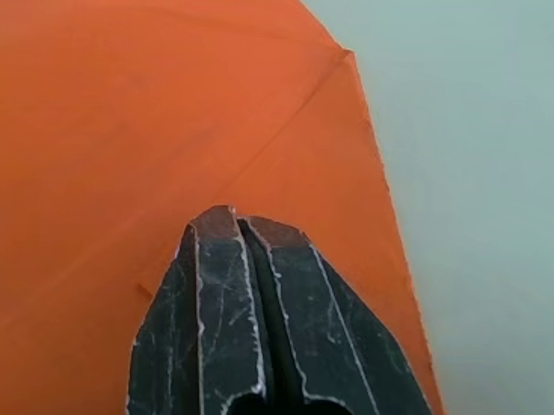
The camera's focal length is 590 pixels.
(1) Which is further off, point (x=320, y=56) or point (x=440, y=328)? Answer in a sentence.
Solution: Point (x=320, y=56) is more distant.
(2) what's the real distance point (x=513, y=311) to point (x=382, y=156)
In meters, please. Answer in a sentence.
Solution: It's about 0.039 metres.
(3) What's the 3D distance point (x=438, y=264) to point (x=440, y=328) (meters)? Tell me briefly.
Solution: roughly 0.013 metres
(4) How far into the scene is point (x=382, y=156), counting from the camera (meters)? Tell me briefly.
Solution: 0.130 metres from the camera.
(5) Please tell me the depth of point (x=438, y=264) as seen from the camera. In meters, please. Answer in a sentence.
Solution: I'd say 0.119 metres.
